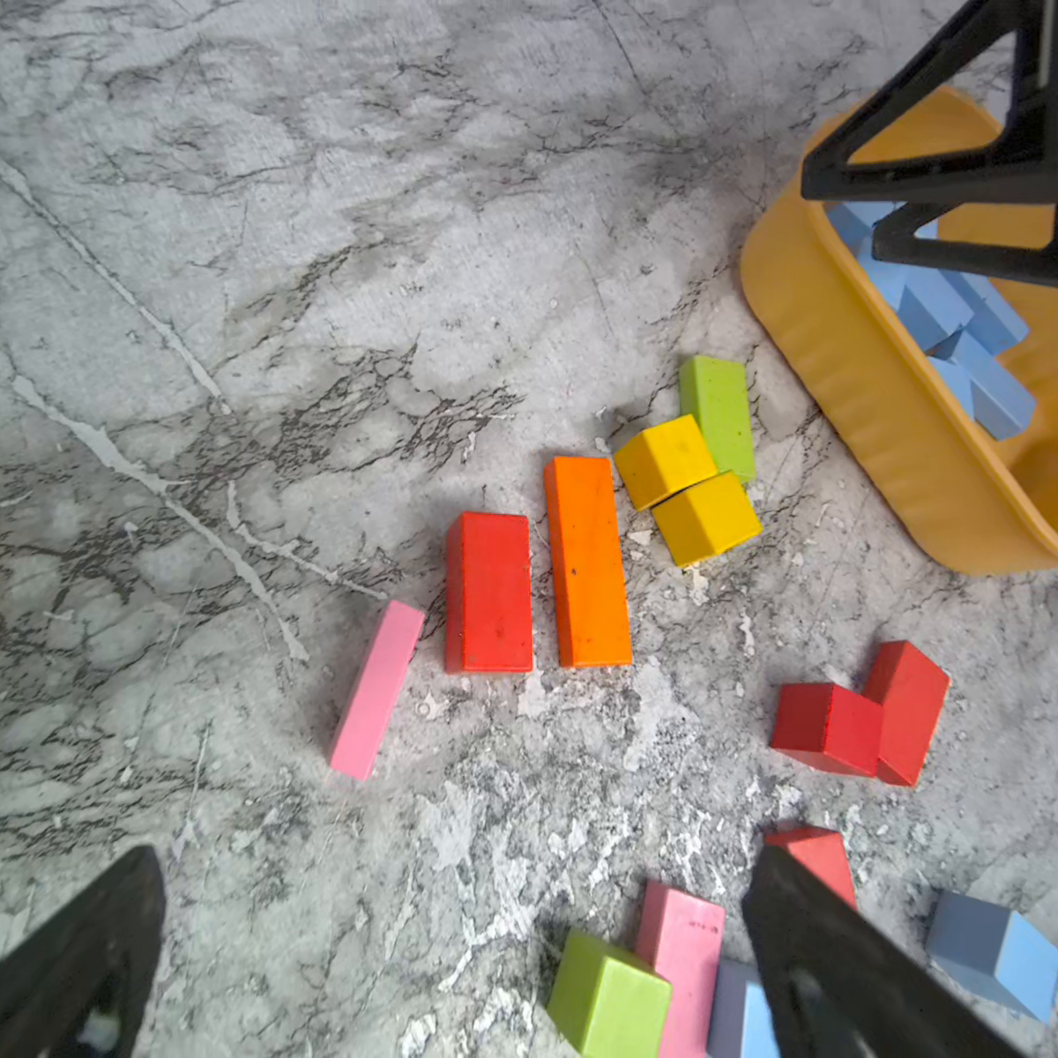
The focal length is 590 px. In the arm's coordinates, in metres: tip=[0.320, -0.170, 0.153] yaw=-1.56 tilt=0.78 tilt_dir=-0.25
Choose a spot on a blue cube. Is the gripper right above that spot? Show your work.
Blue cube: pixel (987, 945)
Where the gripper would land: (351, 784)
Error right in the picture ≈ 0.264 m
Error up in the picture ≈ -0.064 m
Picture right, in the arm's axes = (cos(yaw), sin(yaw)) = (cos(-1.56), sin(-1.56)) = (0.011, -1.000)
Picture up, in the arm's axes = (-sin(yaw), cos(yaw)) = (1.000, 0.011)
Move = error right × picture right + error up × picture up = 0.264 × (0.011, -1.000) + (-0.064) × (1.000, 0.011) = (-0.061, -0.265) m
Goal = tip + move = (0.320, -0.170) + (-0.061, -0.265) = (0.259, -0.435) m
Length of the move = √((-0.061)² + (-0.265)²) = 0.272 m
Lined up (within 0.02 m)? 0.272 ≥ 0.02, so no
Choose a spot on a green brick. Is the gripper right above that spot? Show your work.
Green brick: pixel (611, 1001)
Where the gripper would land: (351, 784)
Error right in the picture ≈ 0.087 m
Error up in the picture ≈ -0.064 m
Picture right, in the arm's axes = (cos(yaw), sin(yaw)) = (cos(-1.56), sin(-1.56)) = (0.011, -1.000)
Picture up, in the arm's axes = (-sin(yaw), cos(yaw)) = (1.000, 0.011)
Move = error right × picture right + error up × picture up = 0.087 × (0.011, -1.000) + (-0.064) × (1.000, 0.011) = (-0.063, -0.088) m
Goal = tip + move = (0.320, -0.170) + (-0.063, -0.088) = (0.257, -0.258) m
Length of the move = √((-0.063)² + (-0.088)²) = 0.108 m
Lined up (within 0.02 m)? 0.108 ≥ 0.02, so no
